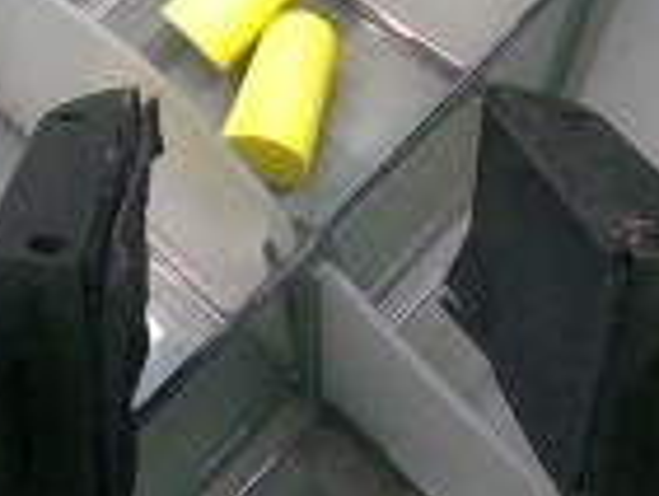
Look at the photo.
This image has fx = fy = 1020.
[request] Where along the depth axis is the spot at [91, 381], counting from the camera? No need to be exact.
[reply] Looks like 0.07 m.
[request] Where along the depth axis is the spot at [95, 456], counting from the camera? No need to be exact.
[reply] Looks like 0.07 m.
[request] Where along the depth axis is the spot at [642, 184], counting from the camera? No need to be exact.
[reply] Looks like 0.07 m.
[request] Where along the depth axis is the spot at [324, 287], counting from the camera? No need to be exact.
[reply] Looks like 0.09 m.
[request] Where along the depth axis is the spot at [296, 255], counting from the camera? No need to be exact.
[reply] Looks like 0.09 m.
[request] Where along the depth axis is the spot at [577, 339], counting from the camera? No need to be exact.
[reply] Looks like 0.07 m.
